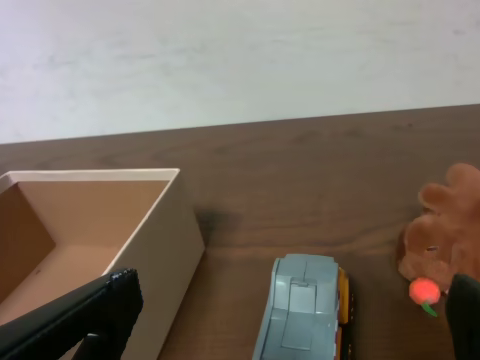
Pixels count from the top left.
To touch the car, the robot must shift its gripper 0.5 in to the right, 3.5 in down and 3.0 in forward.
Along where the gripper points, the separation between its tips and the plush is 5.2 in.
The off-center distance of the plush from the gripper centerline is 5.3 in to the right.
